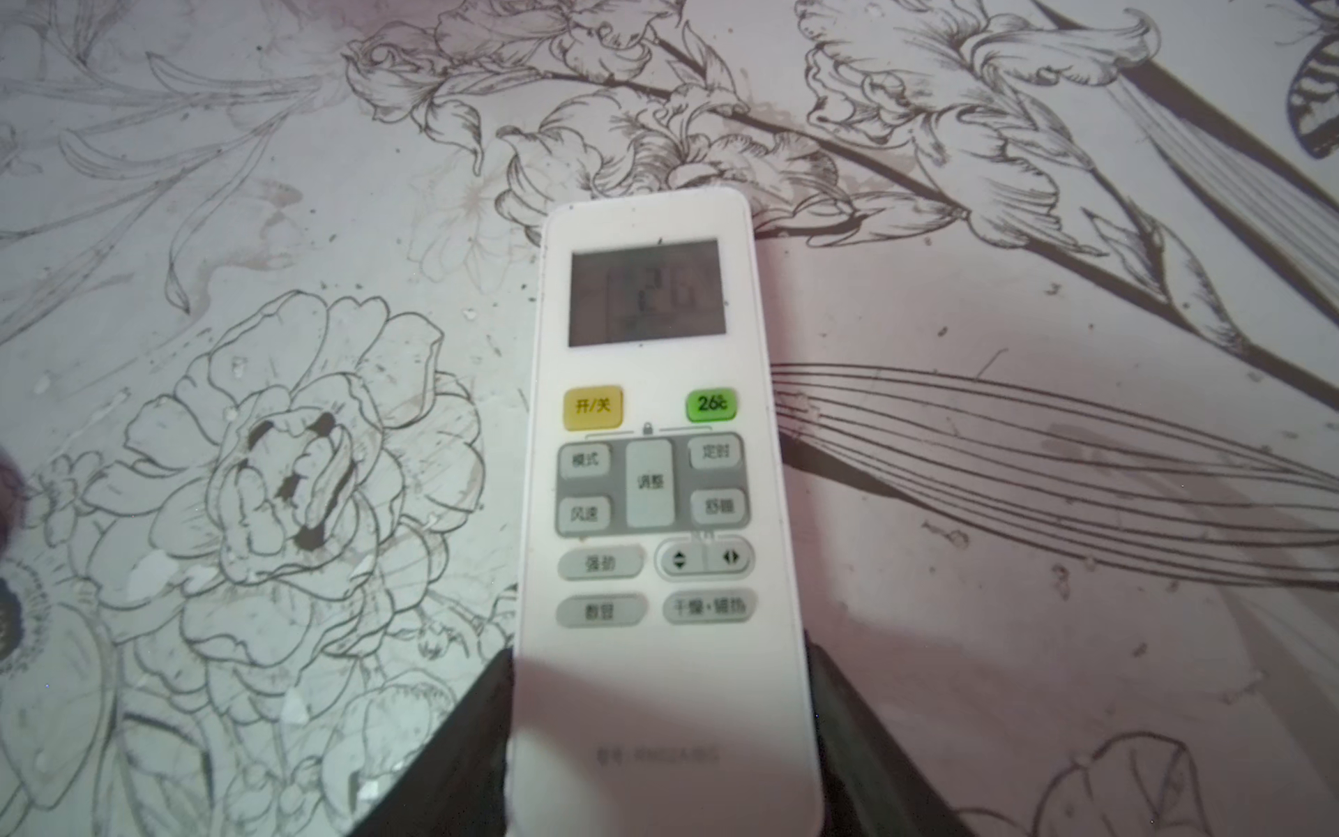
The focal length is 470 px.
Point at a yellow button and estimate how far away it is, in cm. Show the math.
Pixel: (594, 406)
Opposite edges: (564, 410), (623, 407)
Span in the image = √((623 − 564)² + (410 − 407)²) = 59 px
Physical span ≈ 1.3 cm
Depth = focal length × physical span ÷ span in the image = 470 × 1.3 ÷ 59 = 10.4 cm
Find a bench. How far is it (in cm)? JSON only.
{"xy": [217, 217], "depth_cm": 16.3}
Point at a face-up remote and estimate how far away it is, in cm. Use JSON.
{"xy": [653, 472], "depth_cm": 9.6}
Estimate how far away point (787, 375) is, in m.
0.122
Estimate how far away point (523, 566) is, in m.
0.094
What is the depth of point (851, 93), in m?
0.151
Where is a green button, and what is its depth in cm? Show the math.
Pixel: (713, 406)
Opposite edges: (685, 407), (737, 403)
Span in the image = √((737 − 685)² + (407 − 403)²) = 52 px
Physical span ≈ 1.1 cm
Depth = focal length × physical span ÷ span in the image = 470 × 1.1 ÷ 52 = 9.9 cm
